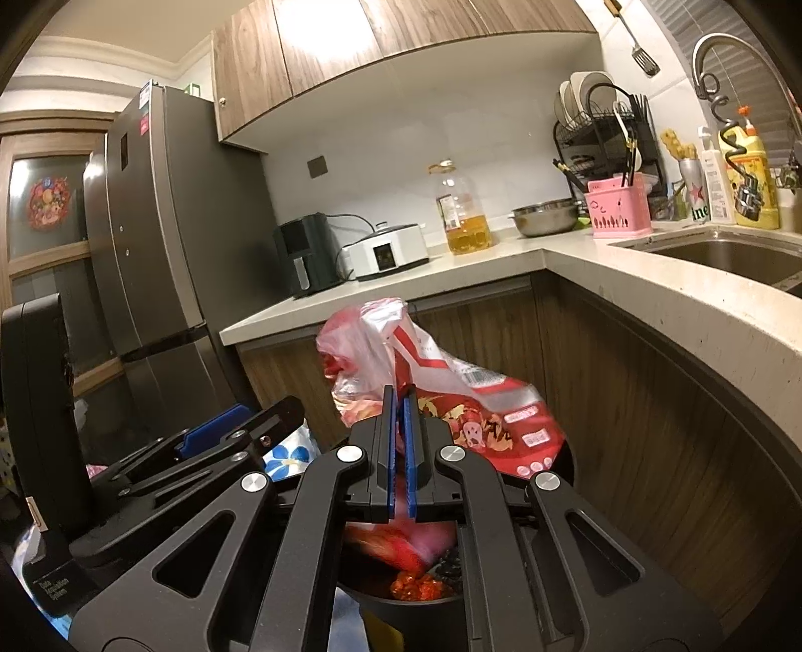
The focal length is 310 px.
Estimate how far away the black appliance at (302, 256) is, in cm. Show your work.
Real span ≈ 22.7 cm
Edges: (281, 264), (336, 245)
Apparent span = sqrt((336 - 281)^2 + (264 - 245)^2) = 58 px
Depth = focal length * real span / apparent span = 310 * 22.7 / 58 = 121.3 cm
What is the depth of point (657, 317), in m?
0.209
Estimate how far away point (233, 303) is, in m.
0.971
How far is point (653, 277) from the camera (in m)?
0.219
